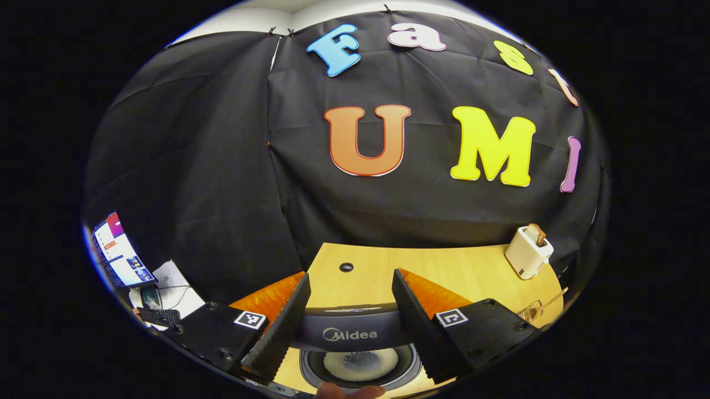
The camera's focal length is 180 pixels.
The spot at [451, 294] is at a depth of 9 cm.
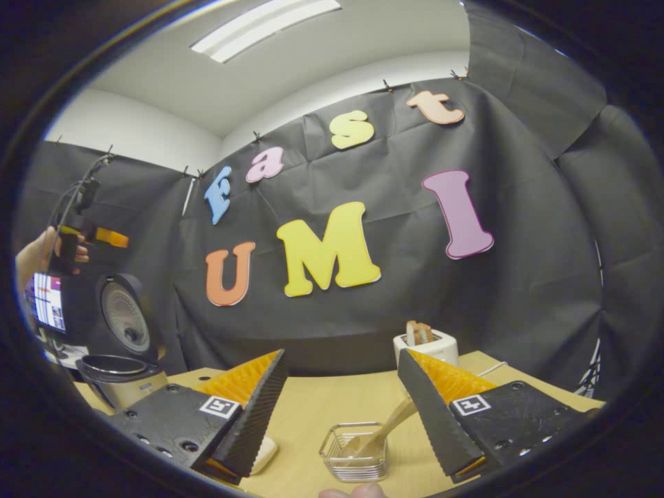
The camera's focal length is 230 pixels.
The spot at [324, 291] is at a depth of 75 cm.
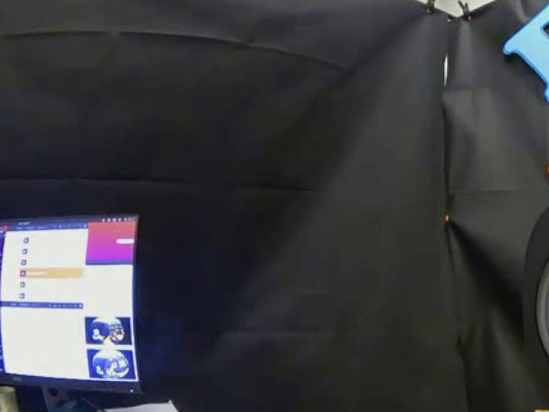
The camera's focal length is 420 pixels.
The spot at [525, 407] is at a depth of 69 cm.
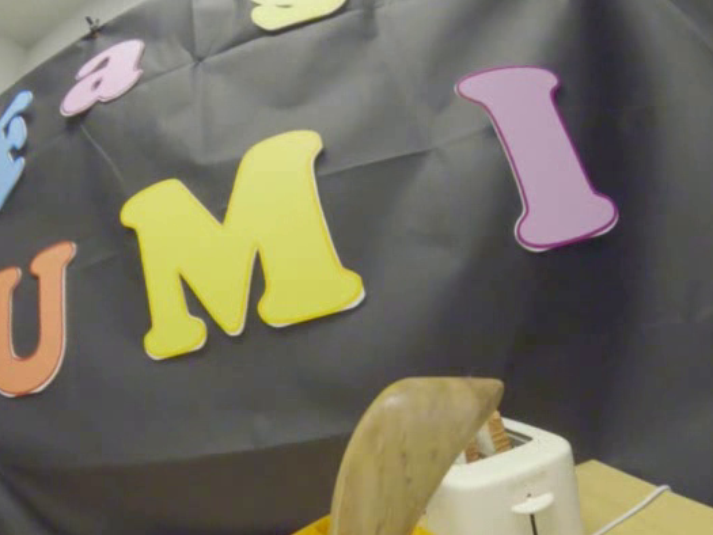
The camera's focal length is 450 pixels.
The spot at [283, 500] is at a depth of 55 cm.
